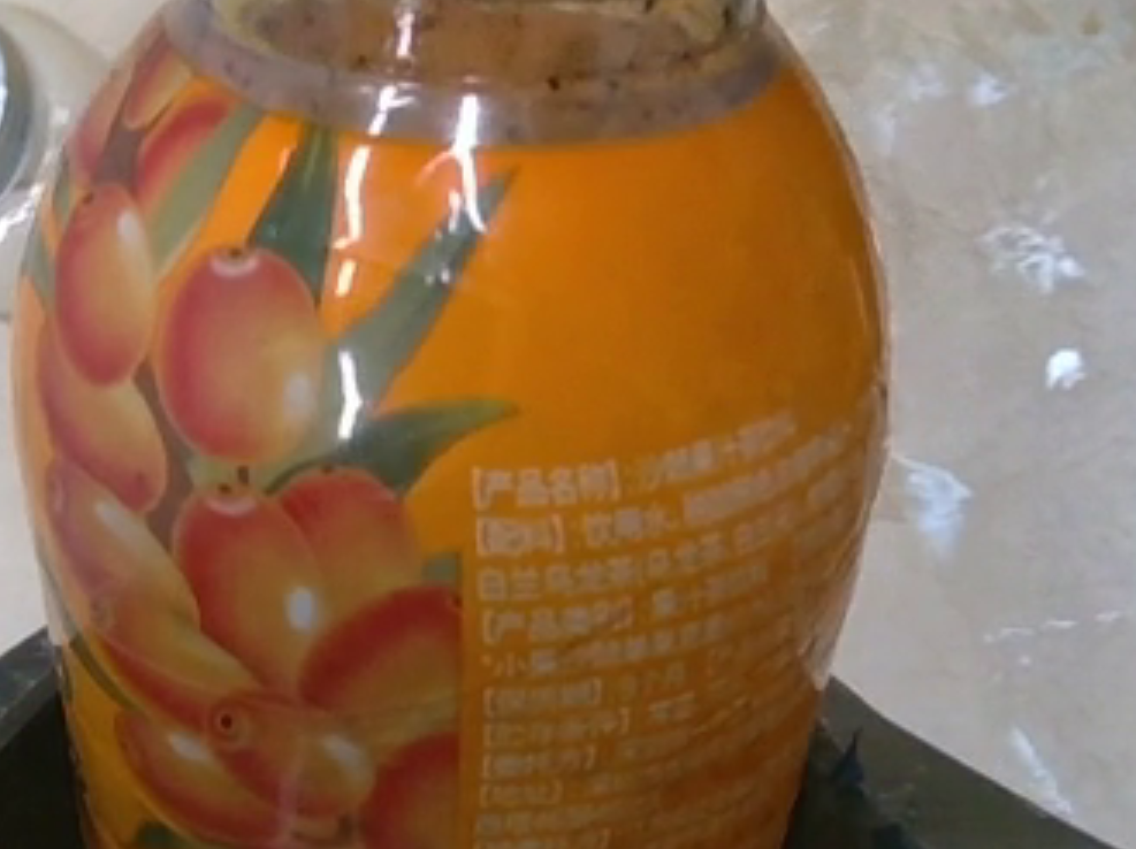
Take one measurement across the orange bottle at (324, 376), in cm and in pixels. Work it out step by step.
True size ≈ 5.6 cm
Endpoints: (15, 376), (882, 376)
Size in the image = 882 − 15 = 867 px
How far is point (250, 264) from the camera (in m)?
0.07
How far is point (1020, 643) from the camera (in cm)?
33.7
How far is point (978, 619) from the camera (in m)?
0.34
